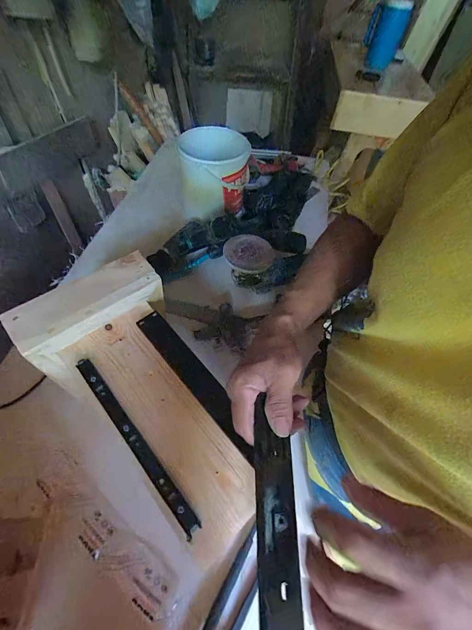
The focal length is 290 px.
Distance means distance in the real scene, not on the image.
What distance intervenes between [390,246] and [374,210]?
5.58 inches

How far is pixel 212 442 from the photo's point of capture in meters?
0.353

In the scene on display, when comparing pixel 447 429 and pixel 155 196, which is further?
pixel 155 196

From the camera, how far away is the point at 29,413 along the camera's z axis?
50.2 cm

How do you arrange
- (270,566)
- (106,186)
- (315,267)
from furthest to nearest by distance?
(106,186) > (315,267) > (270,566)

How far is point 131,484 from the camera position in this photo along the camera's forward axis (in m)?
0.417

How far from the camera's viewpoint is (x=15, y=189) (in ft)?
2.501

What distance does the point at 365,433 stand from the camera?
28.3 centimetres

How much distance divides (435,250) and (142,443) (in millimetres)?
346

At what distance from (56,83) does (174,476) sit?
1.077 metres

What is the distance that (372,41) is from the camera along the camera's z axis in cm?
134.8

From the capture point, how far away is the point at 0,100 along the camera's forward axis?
0.715 meters

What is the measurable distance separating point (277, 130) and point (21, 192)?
1664mm

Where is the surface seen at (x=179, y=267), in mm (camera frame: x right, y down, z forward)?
(-137, -115, 704)

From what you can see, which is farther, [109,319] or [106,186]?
[106,186]

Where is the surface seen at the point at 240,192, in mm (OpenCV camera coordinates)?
(12, -314, 743)

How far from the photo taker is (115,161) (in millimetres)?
1176

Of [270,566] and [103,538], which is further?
[103,538]

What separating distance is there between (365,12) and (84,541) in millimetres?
3039

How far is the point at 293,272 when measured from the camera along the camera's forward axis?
2.198 ft

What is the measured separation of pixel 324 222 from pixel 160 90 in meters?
1.088

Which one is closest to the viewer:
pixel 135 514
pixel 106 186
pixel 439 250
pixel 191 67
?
pixel 439 250

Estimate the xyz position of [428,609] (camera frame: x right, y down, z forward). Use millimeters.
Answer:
(100, 153, 151)
